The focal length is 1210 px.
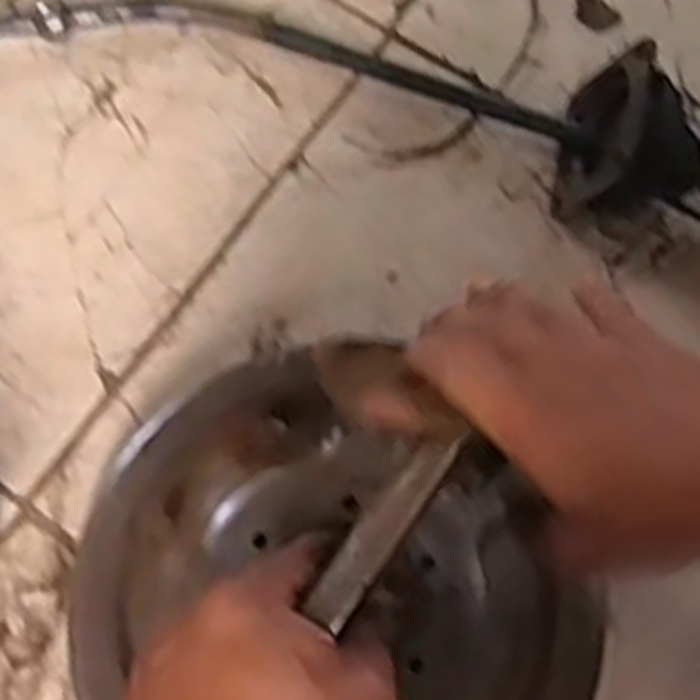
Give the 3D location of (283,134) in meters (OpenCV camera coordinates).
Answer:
(-0.046, -0.147, 0.816)

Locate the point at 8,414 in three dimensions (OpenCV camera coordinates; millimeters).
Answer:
(-216, 40, 773)

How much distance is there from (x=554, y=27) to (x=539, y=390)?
1.522 ft

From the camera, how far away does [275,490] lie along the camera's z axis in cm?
73.9

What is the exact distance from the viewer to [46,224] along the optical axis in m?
0.80

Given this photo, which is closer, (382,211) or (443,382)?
(443,382)

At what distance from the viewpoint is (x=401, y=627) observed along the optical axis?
27.77 inches

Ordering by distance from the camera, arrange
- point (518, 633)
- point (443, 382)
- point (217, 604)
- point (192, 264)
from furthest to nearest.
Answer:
point (192, 264)
point (518, 633)
point (443, 382)
point (217, 604)

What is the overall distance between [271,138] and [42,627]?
344mm

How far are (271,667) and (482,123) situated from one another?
0.50 m

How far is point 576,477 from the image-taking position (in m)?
0.41

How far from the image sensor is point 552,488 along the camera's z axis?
0.42 m

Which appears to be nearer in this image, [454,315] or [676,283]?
[454,315]

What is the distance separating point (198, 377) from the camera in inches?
30.54

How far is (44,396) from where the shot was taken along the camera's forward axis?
30.60 inches

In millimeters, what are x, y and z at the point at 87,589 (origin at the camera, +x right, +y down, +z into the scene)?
(-150, 137, 707)

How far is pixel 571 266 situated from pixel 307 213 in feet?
0.58

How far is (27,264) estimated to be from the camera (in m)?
0.80

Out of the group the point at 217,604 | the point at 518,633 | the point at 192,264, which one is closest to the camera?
the point at 217,604

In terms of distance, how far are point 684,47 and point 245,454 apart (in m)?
0.41

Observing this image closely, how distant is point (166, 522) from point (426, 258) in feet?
0.78

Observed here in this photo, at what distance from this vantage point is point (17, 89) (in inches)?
32.43

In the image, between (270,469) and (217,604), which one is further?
(270,469)
